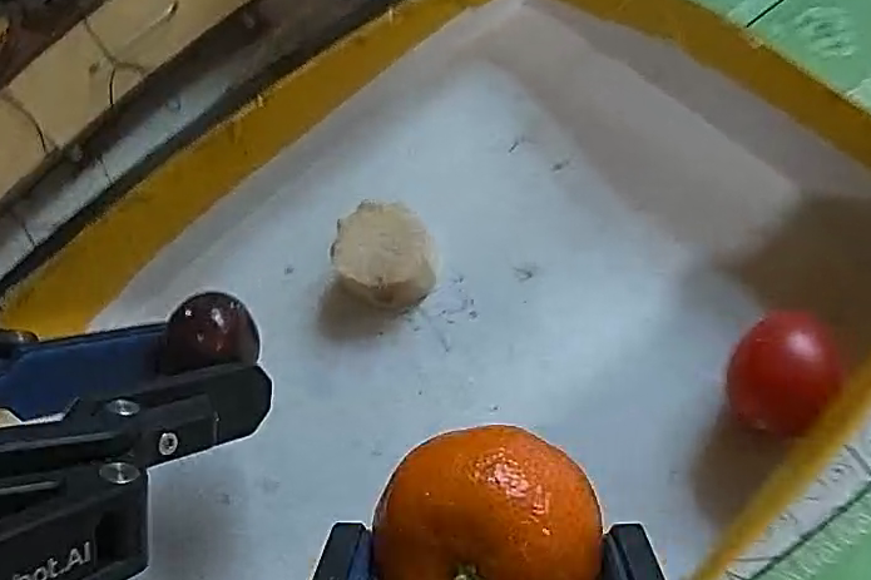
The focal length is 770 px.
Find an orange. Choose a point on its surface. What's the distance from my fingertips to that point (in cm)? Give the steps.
Where the fingertips would meet: at (477, 564), depth ~ 12.9 cm
Orange: at (489, 538), depth ~ 10.8 cm
Ahead = object depth - fingertip depth = 10.8 - 12.9 = -2.1 cm
Right of the fingertips ~ 0.1 cm
Down from the fingertips ~ -1.0 cm
Distance = sqrt(ahead**2 + right**2 + down**2) = sqrt((-2.1)**2 + 0.1**2 + (-1.0)**2) = 2.3 cm
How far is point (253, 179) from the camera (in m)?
0.251
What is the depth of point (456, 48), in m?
0.265
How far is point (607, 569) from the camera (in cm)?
11.3
